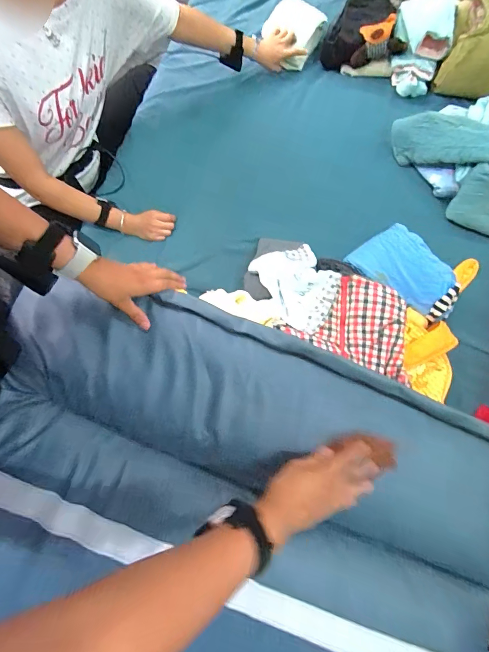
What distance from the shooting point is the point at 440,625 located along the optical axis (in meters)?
0.48

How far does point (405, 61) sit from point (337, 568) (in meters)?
1.23

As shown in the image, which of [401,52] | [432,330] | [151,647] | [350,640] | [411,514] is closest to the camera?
[151,647]

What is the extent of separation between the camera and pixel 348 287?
27.13 inches

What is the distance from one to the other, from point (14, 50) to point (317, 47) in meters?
0.84

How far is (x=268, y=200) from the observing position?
3.443ft

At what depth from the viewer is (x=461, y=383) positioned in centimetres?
74.7

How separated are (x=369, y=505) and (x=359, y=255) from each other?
0.54m

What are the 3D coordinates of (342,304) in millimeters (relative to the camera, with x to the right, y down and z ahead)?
(213, -51, 691)

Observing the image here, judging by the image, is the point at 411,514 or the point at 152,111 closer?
the point at 411,514

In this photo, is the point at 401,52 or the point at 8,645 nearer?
the point at 8,645

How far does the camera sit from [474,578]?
51.5 centimetres

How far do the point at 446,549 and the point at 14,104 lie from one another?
1099 mm

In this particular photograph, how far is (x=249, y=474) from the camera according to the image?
49.3 cm

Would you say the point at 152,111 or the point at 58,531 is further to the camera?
the point at 152,111

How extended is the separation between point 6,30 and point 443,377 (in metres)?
1.09

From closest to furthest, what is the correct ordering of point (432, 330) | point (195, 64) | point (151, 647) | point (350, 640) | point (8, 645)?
point (8, 645), point (151, 647), point (350, 640), point (432, 330), point (195, 64)

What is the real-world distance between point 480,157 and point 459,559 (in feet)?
2.72

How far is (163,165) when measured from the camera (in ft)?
3.27

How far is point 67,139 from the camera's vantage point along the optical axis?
74.1 cm

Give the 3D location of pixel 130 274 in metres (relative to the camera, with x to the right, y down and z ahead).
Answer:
(-0.172, -0.080, 0.479)

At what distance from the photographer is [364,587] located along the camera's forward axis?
477 mm

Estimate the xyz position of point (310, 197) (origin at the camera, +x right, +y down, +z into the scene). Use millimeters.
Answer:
(221, -435, 1044)
